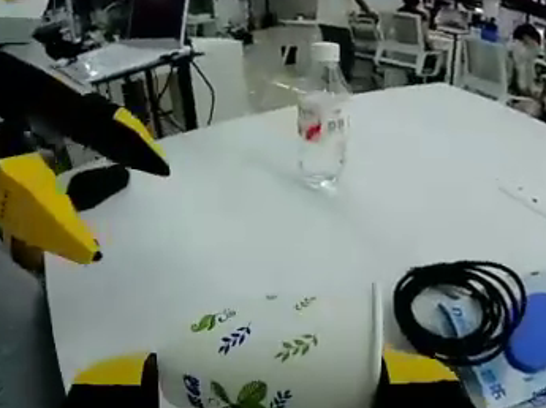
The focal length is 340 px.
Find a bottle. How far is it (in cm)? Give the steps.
Pixel: (323, 125)
Opposite edges: (297, 113), (346, 116)
Span in the image = √((346 − 297)² + (116 − 113)²) = 49 px
Actual span ≈ 5.5 cm
Depth = focal length × actual span ÷ span in the image = 340 × 5.5 ÷ 49 = 38.2 cm
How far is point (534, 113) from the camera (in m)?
1.77
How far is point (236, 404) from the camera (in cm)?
9.8
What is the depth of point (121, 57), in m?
0.64
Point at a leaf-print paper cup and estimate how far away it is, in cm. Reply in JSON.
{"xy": [284, 366], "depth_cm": 9.5}
